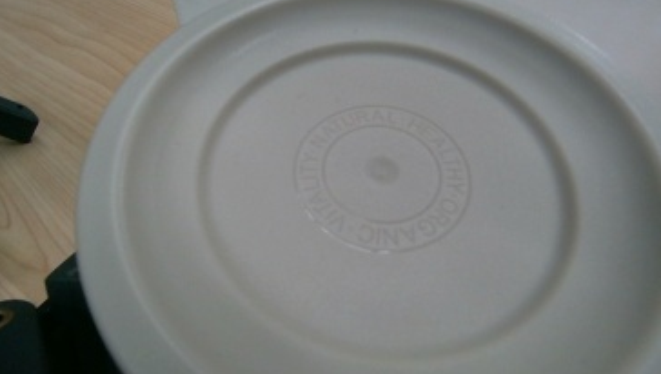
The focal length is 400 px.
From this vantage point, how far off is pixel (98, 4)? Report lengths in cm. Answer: 33.8 centimeters.
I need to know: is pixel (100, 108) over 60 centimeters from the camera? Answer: no
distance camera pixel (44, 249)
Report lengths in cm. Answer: Roughly 19.4 centimeters.
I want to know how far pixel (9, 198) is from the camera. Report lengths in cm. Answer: Depth: 21.3 centimeters.
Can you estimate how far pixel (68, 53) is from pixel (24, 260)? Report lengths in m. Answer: That's roughly 0.181 meters.
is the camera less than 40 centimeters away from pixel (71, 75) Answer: yes
